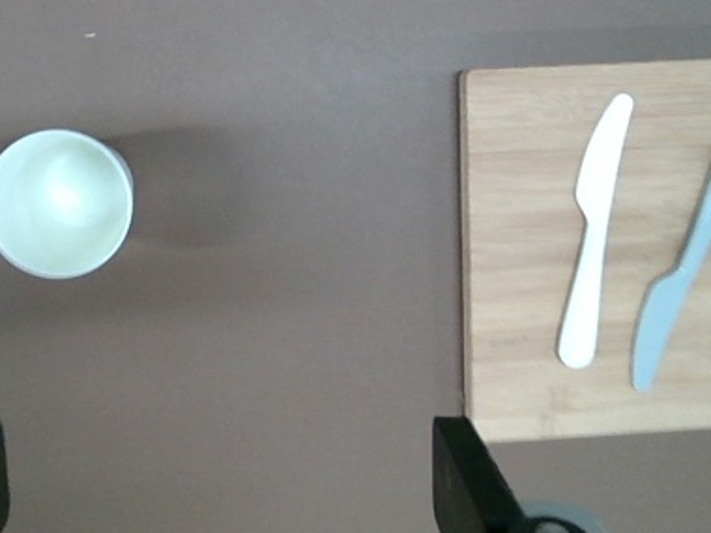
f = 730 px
Moving forward 4.7 inches along where it's aimed, does the hand stay short of the cup? Return a boolean. true
